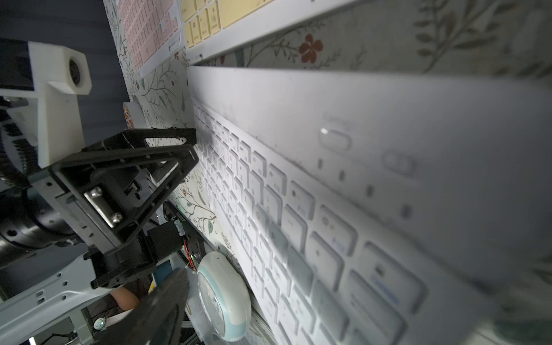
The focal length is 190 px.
Tell me: the point at x=98, y=189 or the point at x=58, y=127, which is nearer the camera? The point at x=98, y=189
What is the distance between the camera and the point at x=353, y=265? A rough figure will do. 11 cm
I need the actual distance from the point at x=353, y=265 to the point at x=38, y=91, not the on-screen one. A rough figure will do. 23 cm
How far away does the point at x=51, y=75 sit from the point where this was shot? A rough figure will do. 14 cm
So how much further back is the point at x=38, y=91 than the point at x=288, y=54, then? A rough figure will do. 2 cm
